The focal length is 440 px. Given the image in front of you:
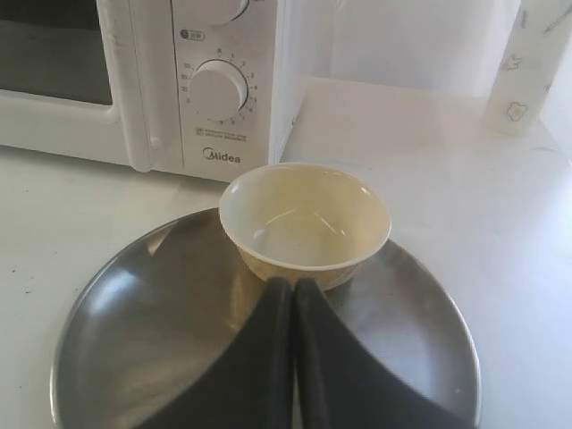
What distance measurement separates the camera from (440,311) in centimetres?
29.8

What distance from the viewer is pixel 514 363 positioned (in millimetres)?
276

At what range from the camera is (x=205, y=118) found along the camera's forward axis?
0.361 metres

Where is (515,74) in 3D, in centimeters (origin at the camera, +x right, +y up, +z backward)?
(27.3, 14.0, -52.7)

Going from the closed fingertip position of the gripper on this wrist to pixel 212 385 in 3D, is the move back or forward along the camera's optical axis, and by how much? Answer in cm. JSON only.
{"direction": "back", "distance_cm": 5.1}

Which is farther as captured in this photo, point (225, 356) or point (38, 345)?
point (38, 345)

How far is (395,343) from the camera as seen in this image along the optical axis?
0.274 metres

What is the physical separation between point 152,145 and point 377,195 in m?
0.198

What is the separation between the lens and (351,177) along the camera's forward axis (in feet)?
1.179

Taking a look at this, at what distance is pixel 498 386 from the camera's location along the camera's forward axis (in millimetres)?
261

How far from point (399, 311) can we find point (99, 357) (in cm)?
18.8

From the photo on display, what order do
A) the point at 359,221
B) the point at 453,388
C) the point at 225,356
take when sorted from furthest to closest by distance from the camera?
the point at 359,221 → the point at 453,388 → the point at 225,356

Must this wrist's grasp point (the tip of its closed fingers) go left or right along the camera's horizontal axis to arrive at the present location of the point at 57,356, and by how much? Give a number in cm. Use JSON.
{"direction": "left", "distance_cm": 12.6}

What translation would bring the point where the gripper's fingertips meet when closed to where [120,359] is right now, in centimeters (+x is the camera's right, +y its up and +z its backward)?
(-9.3, -6.3, -13.1)

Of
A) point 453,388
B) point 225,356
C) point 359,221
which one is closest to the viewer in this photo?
point 225,356

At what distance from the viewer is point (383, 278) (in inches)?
12.56

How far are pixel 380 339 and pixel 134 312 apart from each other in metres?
0.155

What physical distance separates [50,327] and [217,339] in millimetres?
105

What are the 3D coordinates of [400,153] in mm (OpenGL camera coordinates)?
(131, 45, -500)

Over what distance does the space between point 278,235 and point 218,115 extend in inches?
4.20

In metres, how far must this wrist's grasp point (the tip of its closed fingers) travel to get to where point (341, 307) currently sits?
0.184

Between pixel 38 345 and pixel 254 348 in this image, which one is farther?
pixel 38 345

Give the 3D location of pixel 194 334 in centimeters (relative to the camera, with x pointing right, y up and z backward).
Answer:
(-5.5, -8.7, -27.0)

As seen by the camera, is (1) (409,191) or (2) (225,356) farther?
(1) (409,191)

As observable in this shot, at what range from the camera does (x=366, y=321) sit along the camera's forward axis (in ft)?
0.941

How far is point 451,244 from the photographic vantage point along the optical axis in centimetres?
37.2

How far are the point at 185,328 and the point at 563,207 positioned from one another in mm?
373
